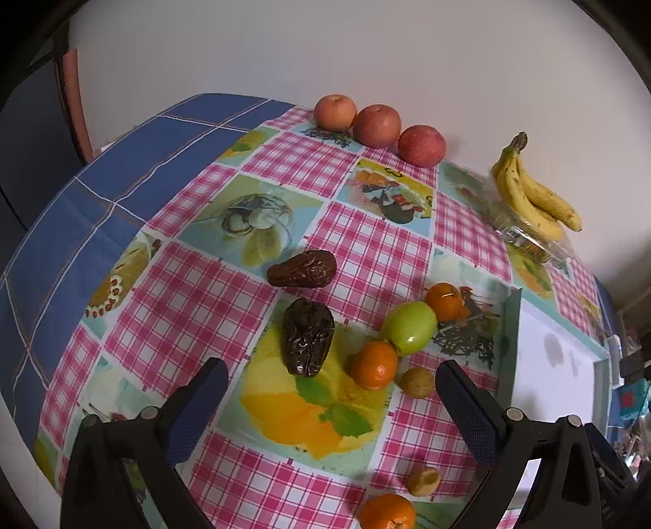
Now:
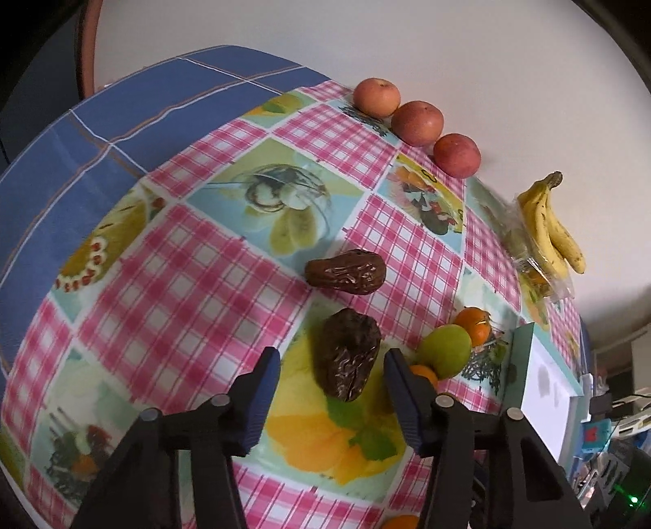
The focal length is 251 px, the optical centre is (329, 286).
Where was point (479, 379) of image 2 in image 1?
[464, 353]
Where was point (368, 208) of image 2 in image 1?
[328, 215]
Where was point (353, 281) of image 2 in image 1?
[303, 276]
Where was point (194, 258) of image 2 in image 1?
[185, 280]
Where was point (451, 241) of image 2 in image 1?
[417, 227]
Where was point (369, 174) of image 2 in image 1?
[328, 185]
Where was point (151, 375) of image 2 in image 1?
[158, 369]
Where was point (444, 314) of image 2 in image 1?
[414, 295]
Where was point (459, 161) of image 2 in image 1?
[421, 151]
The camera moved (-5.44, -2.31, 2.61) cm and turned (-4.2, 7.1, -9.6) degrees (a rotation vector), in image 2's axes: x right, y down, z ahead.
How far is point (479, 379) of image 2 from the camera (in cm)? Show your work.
In image 1: (464, 353)
Lens distortion: too large to triangulate
Depth ≈ 19.8 cm
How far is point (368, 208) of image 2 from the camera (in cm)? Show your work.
In image 1: (328, 215)
Lens distortion: small
Without the rotation = (328, 215) rotated by (4.2, -7.1, 9.6) degrees = (310, 193)
Shift in x = 310 - 368 = -58 px
Pixels from centre = 310 - 329 = -19 px
Depth = (focal length * move right - pixels from centre * move ahead) / shift = (251 * (-5.44) - (-19) * 2.61) / (-58) = (-1365.44 - (-49.59)) / (-58) = -1315.85 / (-58) = 22.7 cm
